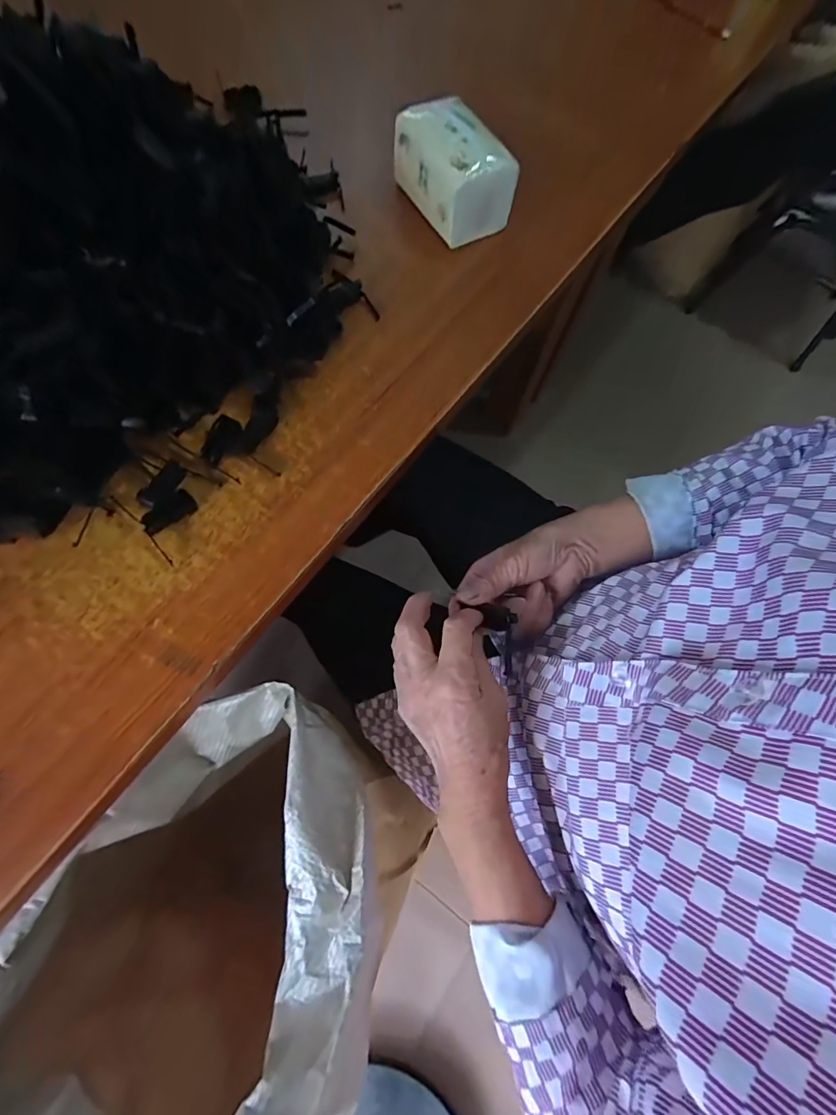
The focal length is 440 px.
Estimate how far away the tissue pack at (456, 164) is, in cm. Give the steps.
Opposite edges: (404, 108), (503, 229)
Actual span ≈ 18.4 cm
Span in the image = √((503 - 404)² + (229 - 108)²) = 156 px
Distance = focal length × actual span / span in the image = 440 × 18.4 / 156 = 51.9 cm
